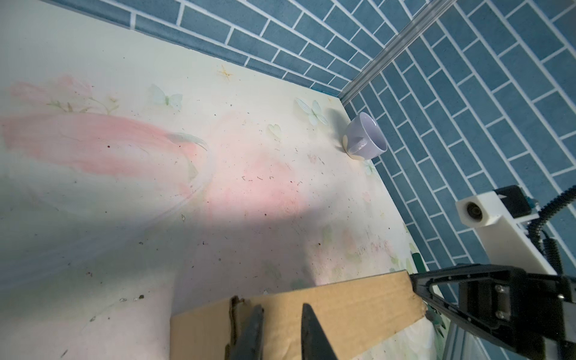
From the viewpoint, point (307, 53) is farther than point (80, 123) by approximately 12.0in.
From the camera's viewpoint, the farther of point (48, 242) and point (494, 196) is point (494, 196).
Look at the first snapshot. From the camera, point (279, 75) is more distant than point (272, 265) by 10.4in.
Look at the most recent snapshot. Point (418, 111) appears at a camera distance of 24.2in.
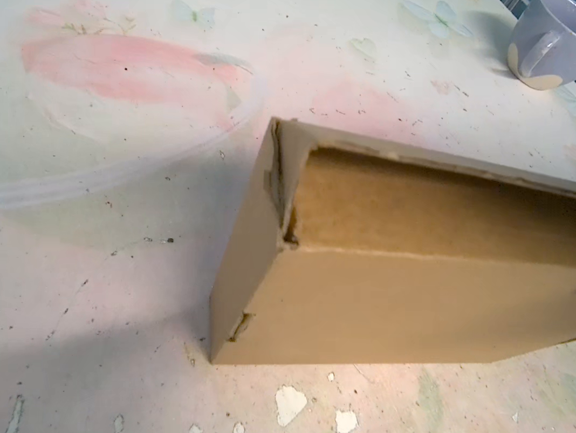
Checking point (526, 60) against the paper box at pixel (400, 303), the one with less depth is the paper box at pixel (400, 303).
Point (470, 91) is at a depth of 18.5in.
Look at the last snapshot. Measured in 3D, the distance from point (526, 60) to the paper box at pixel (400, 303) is 18.9in.
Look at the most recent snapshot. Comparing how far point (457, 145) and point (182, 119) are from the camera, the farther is point (457, 145).
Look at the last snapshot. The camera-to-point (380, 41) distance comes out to 18.3in.
